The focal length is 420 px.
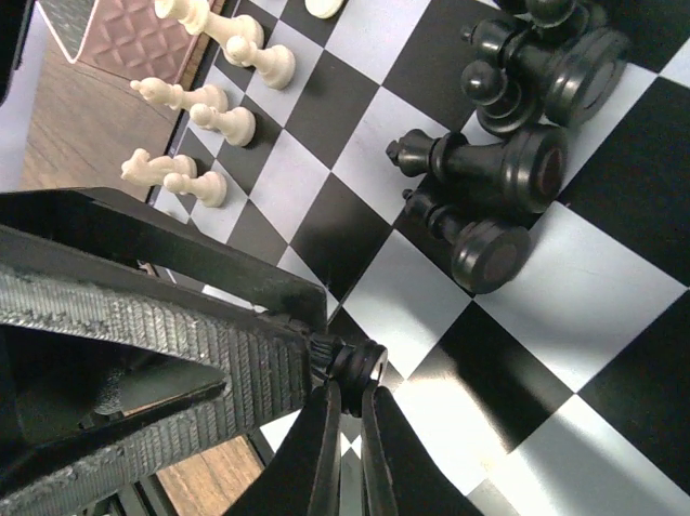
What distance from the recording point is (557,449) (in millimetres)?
97

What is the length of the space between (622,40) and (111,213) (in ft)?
0.386

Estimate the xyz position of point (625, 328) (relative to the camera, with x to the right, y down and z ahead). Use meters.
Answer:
(0.060, 0.015, 0.090)

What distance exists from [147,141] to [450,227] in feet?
0.753

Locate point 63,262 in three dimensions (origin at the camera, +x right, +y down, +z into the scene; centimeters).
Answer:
(-4.9, 0.1, 7.3)

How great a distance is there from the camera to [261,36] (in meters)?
0.169

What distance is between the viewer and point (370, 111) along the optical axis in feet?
0.442

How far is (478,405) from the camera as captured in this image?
0.358 ft

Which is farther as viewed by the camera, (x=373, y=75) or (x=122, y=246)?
(x=373, y=75)

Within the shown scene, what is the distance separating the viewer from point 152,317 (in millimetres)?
72

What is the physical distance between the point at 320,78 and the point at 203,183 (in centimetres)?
6.7

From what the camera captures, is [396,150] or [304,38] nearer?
[396,150]

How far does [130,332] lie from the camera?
71 millimetres

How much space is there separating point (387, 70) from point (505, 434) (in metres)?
0.109

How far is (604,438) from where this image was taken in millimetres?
91

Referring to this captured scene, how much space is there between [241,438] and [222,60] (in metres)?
0.174

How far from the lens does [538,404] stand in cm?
10.0

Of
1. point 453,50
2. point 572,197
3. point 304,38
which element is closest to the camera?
point 572,197

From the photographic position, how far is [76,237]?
0.102 m

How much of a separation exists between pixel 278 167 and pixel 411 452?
0.403ft

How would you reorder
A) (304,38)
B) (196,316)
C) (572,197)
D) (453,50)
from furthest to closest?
(304,38), (453,50), (572,197), (196,316)

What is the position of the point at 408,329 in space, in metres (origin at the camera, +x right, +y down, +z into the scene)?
(0.019, 0.021, 0.123)

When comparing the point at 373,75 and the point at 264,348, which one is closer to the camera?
the point at 264,348
